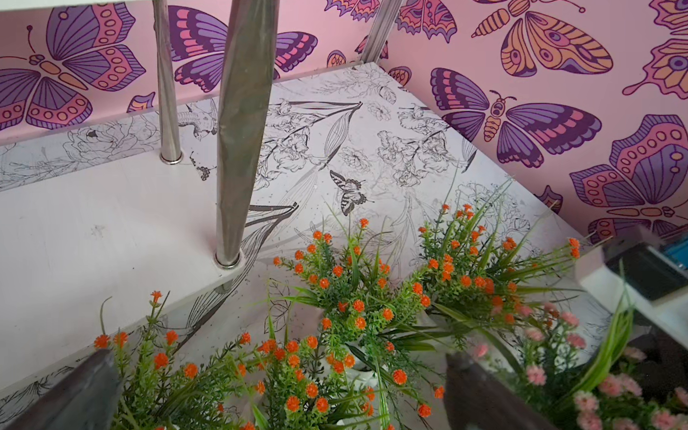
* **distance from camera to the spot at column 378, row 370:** 0.263 meters
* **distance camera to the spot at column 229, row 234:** 0.313 meters
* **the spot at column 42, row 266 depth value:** 0.280 meters
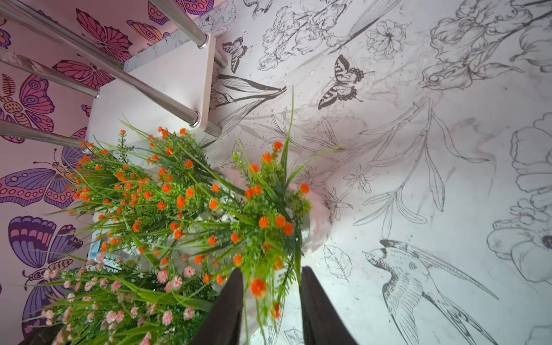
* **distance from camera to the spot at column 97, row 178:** 0.309 meters
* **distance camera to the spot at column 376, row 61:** 0.294 meters
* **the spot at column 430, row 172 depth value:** 0.239 meters
